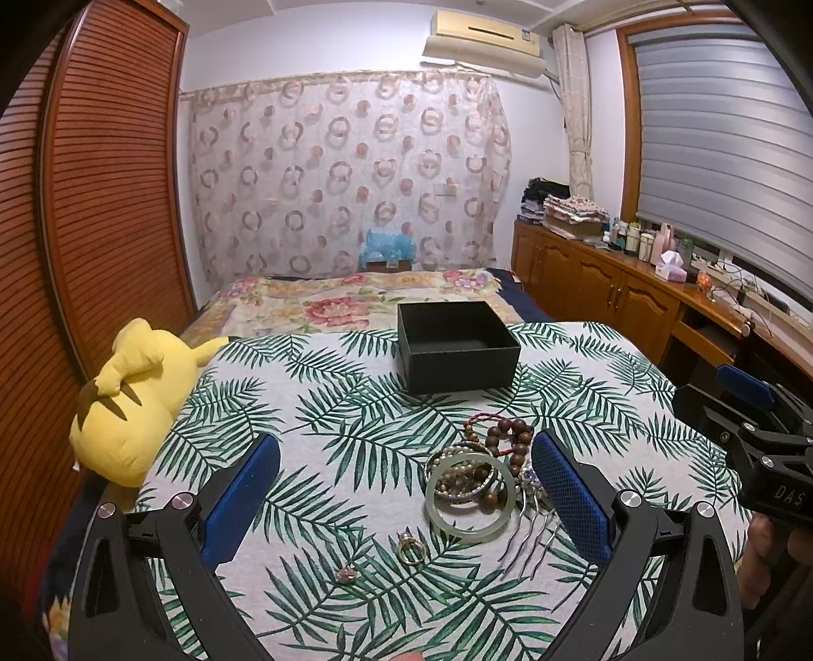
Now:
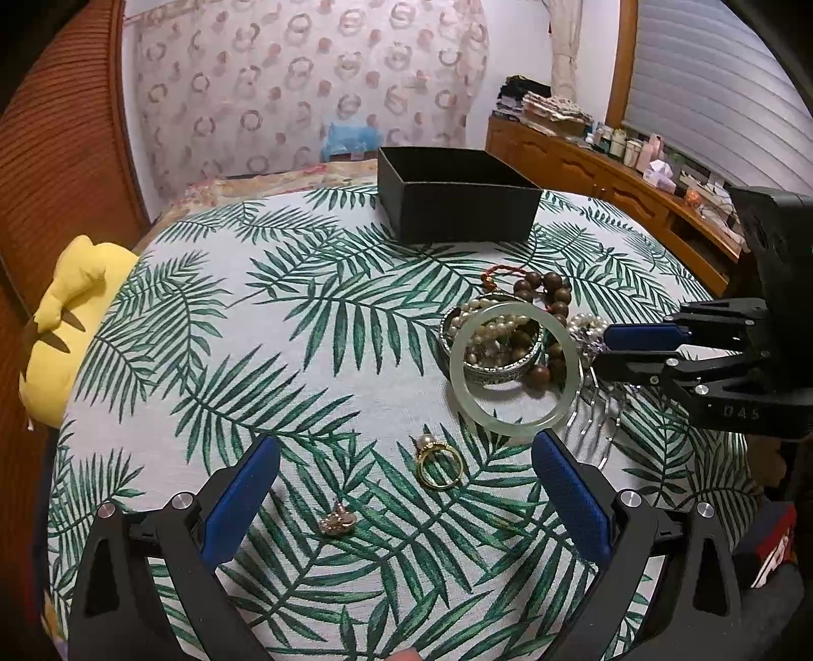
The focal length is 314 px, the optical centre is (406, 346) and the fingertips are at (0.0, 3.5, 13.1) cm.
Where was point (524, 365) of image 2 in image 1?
[478, 493]
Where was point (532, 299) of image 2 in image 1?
[500, 441]
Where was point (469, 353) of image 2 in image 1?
[440, 484]
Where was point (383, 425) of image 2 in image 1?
[381, 525]
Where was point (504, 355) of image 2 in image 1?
[468, 484]
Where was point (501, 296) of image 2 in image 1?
[470, 444]
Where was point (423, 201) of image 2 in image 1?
[425, 369]
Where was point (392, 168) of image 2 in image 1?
[404, 332]
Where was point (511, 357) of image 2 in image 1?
[472, 486]
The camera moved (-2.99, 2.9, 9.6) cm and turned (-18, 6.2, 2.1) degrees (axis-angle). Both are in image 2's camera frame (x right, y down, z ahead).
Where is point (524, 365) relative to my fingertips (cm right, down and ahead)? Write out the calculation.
Match in image 1: (478, 493)
Lens distortion: significant, but it mostly cancels in the depth
Corrected for the turn = (478, 493) rotated by (18, -6.2, -2.1) degrees = (441, 382)
Disparity in x = 441 − 524 = -83 px
Pixels from centre = 441 − 406 = 35 px
Depth = (focal length × move right − pixels from centre × move ahead) ÷ disparity = (314 × (-2.99) − 35 × 9.6) ÷ (-83) = (-938.86 − 336) ÷ (-83) = -1274.86 ÷ (-83) = 15.4 cm
Right of the camera ≈ 6.1 cm
Down from the camera ≈ 1.0 cm
Offset = (right, down, depth) − fingertips = (6.1, 1.0, 15.4) − (0.0, 3.5, 13.1) = (6.1, -2.5, 2.3) cm
Is that point where the fingertips would close? no
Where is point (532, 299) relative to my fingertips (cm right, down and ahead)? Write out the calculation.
Match in image 1: (500, 441)
Lens distortion: small
Corrected for the turn = (500, 441) rotated by (18, -6.2, -2.1) degrees = (462, 336)
Disparity in x = 462 − 532 = -70 px
Pixels from centre = 462 − 406 = 56 px
Depth = (focal length × move right − pixels from centre × move ahead) ÷ disparity = (314 × (-2.99) − 56 × 9.6) ÷ (-70) = (-938.86 − 537.6) ÷ (-70) = -1476.46 ÷ (-70) = 21.1 cm
Right of the camera ≈ 9.1 cm
Down from the camera ≈ -3.3 cm
Offset = (right, down, depth) − fingertips = (9.1, -3.3, 21.1) − (0.0, 3.5, 13.1) = (9.1, -6.8, 8.0) cm
Is that point where the fingertips would close? no
